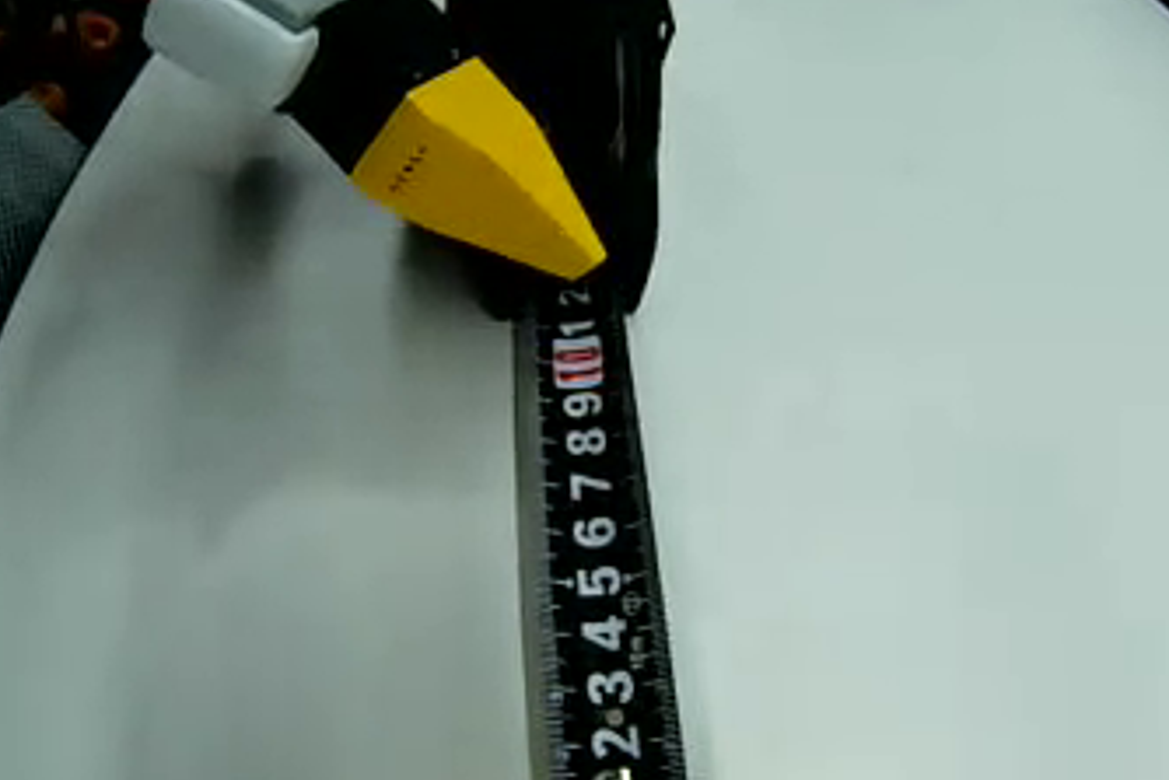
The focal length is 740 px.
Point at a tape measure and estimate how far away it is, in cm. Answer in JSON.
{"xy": [607, 659], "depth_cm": 12.0}
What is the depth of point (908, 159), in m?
0.203
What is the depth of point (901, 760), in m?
0.129
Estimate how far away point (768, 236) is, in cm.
18.8
